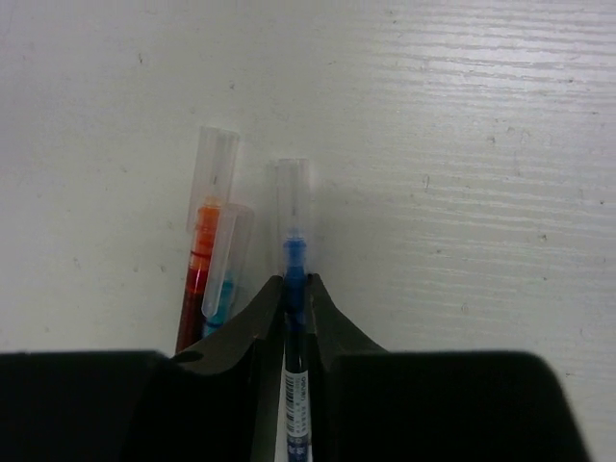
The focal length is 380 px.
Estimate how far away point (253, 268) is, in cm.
15.4
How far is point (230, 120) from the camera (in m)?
0.14
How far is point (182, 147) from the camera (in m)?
0.15
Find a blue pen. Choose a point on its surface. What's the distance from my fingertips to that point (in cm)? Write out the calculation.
Where the fingertips would meet: at (296, 283), depth ≈ 14.9 cm
Blue pen: at (236, 218), depth ≈ 15.1 cm
Forward = object depth − fingertip depth = 15.1 − 14.9 = 0.2 cm
Right of the fingertips ≈ -2.4 cm
Down from the fingertips ≈ -2.5 cm
Total distance = √(forward² + right² + down²) = √(0.2² + (-2.4)² + (-2.5)²) = 3.5 cm
